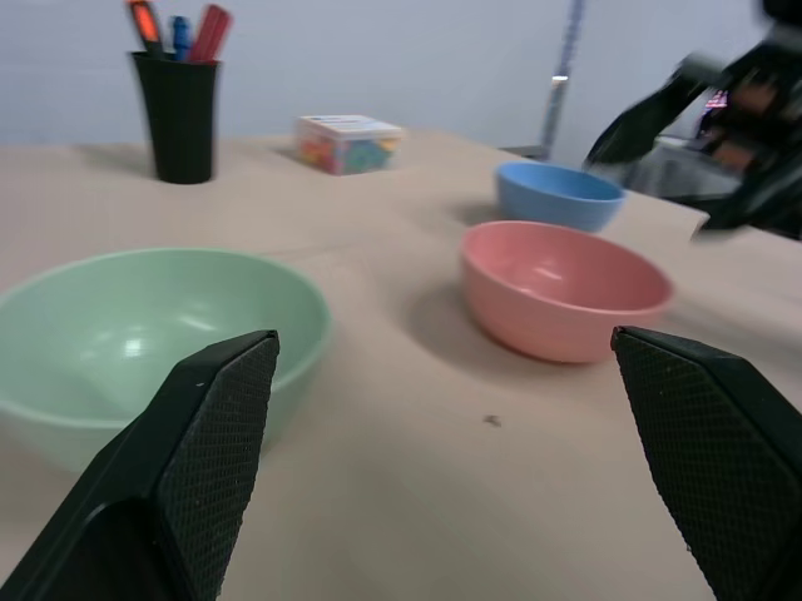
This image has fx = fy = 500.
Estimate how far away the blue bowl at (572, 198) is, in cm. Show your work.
True size ≈ 11.4 cm
Edge pixels: (497, 186), (619, 206)
Size in pixels = sqrt((619 - 497)^2 + (206 - 186)^2) = 124 px
Depth = focal length * true size / size in pixels = 500 * 11.4 / 124 = 46.0 cm
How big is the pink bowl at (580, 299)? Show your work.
True size ≈ 11.3 cm
Edge pixels: (462, 268), (656, 319)
Size in pixels = sqrt((656 - 462)^2 + (319 - 268)^2) = 201 px
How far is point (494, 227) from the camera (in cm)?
35.7
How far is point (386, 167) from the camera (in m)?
0.678
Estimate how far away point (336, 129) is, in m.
0.617
